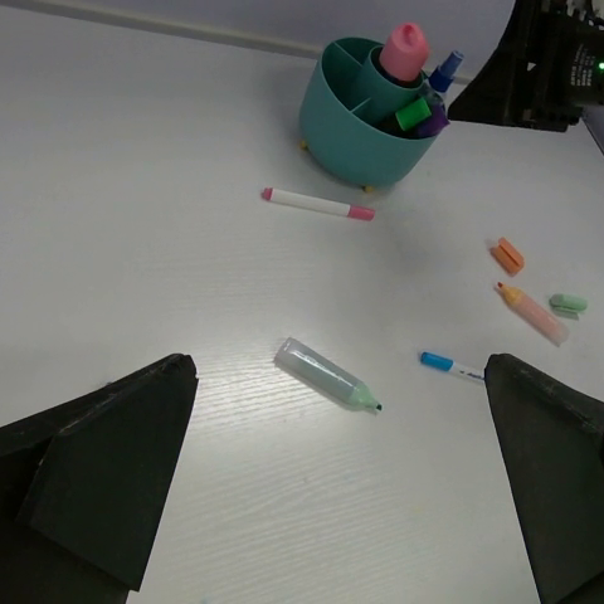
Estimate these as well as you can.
1. Quick check: the blue cap seen at (439, 81) or the green marker seen at (295, 357), which is closer to the claw?
It's the green marker.
